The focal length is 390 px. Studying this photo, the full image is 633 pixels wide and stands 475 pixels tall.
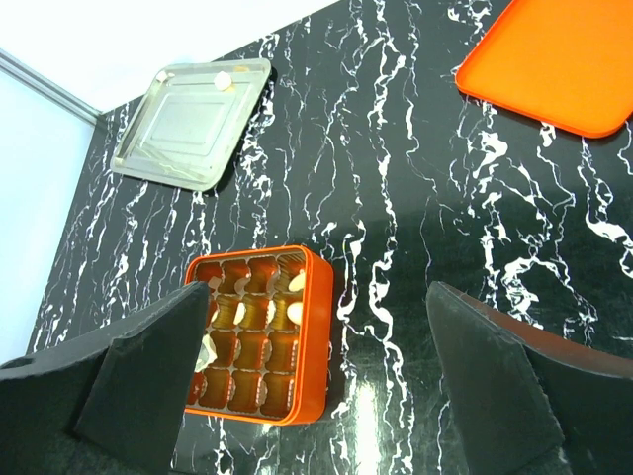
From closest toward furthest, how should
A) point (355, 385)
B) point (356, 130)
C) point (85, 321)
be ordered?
point (355, 385) → point (356, 130) → point (85, 321)

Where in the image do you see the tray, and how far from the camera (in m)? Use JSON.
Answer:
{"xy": [183, 123], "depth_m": 0.734}

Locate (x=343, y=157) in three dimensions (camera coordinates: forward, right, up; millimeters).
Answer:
(517, 31, 112)

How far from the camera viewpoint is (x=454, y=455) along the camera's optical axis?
33.9 centimetres

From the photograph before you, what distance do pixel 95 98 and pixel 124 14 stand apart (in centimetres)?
28.3

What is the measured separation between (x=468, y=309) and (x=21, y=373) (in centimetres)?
10.4

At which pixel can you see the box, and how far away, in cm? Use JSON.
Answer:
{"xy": [318, 337], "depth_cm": 41.4}

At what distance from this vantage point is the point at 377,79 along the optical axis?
0.536m

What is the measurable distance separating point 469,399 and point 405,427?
0.952 ft

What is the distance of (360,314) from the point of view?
1.404ft

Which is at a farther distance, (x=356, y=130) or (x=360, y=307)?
(x=356, y=130)

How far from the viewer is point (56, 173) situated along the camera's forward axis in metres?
0.876

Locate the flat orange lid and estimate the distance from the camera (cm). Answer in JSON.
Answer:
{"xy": [554, 50], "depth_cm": 42.1}

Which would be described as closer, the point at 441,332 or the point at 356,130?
the point at 441,332

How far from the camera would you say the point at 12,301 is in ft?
2.524

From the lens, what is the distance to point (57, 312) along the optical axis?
2.362 ft

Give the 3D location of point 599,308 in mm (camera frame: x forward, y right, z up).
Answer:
(324, 236, -56)

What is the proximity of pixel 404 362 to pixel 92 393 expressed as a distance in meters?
0.349

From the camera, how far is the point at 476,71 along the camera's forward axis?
46.0 cm

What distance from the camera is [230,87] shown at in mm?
697
